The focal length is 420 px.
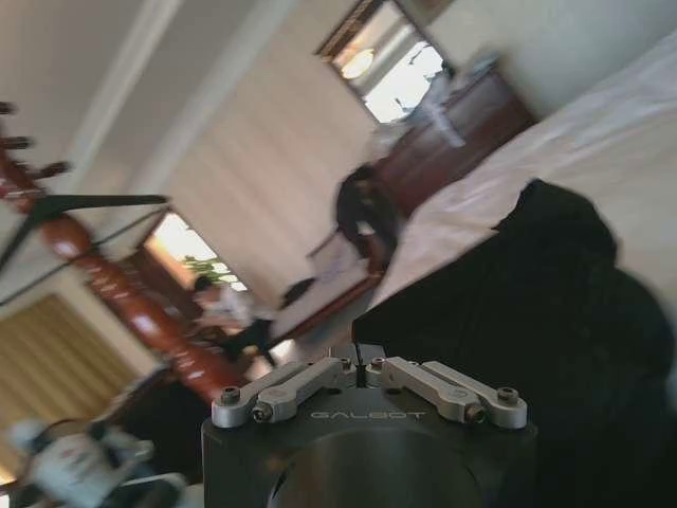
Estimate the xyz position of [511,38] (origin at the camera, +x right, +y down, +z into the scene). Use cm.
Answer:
(128.8, -158.1, 296.0)

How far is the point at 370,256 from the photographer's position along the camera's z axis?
10.474 ft

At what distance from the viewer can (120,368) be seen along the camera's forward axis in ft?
16.540

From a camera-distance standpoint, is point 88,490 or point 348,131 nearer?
point 88,490

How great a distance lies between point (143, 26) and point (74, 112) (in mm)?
817

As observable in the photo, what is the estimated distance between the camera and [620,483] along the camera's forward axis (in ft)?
0.817

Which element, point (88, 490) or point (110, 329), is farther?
point (110, 329)

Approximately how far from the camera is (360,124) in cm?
356.8

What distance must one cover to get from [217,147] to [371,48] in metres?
1.799

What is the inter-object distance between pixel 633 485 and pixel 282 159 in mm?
3905

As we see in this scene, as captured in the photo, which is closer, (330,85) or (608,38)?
(608,38)

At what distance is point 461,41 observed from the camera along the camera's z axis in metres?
3.071

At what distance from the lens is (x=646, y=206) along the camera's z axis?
535mm

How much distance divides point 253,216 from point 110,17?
216.4 centimetres

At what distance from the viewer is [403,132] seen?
3065 millimetres

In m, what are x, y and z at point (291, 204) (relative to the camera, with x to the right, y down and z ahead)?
(-0.413, -0.520, 4.112)

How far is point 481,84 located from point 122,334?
4366 millimetres

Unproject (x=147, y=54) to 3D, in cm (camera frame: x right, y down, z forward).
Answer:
(-128.5, -140.7, 284.5)

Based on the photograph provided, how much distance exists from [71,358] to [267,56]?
12.995 ft

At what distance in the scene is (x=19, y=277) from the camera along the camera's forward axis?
406.0cm

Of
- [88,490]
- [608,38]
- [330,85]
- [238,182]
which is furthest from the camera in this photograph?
[238,182]

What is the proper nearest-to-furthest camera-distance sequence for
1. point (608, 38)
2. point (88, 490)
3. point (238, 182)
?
point (88, 490), point (608, 38), point (238, 182)

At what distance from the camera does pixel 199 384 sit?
2.769 feet
